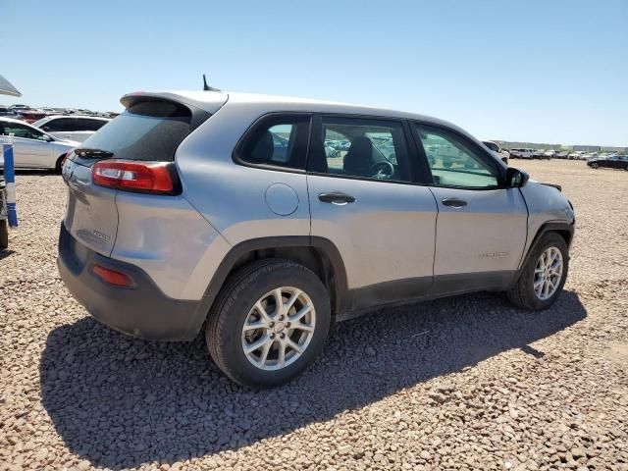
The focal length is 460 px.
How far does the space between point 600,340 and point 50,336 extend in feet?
14.2

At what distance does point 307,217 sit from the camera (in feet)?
9.07

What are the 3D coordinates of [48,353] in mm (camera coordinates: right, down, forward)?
(-1795, 799, 3131)

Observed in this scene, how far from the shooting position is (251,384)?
2.80 m

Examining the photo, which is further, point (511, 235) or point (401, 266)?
point (511, 235)

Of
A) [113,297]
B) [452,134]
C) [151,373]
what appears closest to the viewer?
[113,297]

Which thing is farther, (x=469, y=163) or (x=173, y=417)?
(x=469, y=163)

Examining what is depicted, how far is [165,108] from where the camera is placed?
281 centimetres

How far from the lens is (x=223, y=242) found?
253cm

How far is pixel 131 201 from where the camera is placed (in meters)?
2.42

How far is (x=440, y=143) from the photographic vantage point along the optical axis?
145 inches

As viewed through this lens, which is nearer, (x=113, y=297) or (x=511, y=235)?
(x=113, y=297)

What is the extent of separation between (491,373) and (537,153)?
69.5 meters

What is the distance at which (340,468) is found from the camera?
2.28 metres

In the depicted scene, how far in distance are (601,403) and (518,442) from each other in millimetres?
818

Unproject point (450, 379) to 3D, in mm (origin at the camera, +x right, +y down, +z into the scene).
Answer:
(925, 972, 3131)

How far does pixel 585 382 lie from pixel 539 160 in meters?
66.3

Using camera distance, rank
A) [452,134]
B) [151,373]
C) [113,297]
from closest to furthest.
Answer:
1. [113,297]
2. [151,373]
3. [452,134]

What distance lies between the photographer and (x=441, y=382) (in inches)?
122

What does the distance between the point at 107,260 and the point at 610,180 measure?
3164 cm

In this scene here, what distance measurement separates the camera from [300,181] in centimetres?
280

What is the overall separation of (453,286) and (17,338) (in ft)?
10.7

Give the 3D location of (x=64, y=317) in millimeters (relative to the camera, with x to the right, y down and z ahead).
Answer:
(-1977, 649, 3666)
